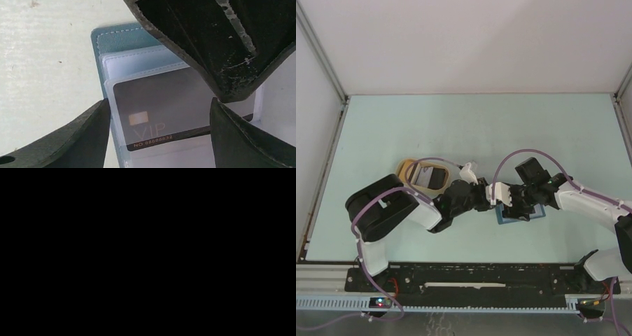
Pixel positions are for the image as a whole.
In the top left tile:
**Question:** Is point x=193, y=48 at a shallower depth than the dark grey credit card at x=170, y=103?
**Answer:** Yes.

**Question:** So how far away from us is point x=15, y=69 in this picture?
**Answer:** 17.1 centimeters.

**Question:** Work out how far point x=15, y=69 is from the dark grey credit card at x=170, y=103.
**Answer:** 9.7 centimeters.

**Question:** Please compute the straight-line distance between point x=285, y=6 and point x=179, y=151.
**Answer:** 11.9 centimeters.

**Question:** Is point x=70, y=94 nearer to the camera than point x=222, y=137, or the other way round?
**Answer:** Point x=222, y=137.

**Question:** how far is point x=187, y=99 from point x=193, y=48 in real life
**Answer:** 7.5 centimeters.

